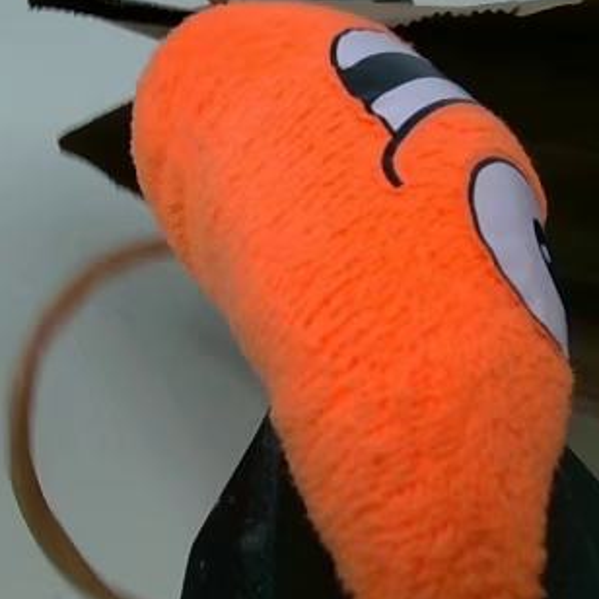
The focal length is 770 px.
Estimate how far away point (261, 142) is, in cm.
7.9
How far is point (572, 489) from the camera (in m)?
0.064
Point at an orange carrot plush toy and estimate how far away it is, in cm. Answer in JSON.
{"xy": [354, 211], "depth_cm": 6.9}
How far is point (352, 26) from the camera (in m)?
0.089
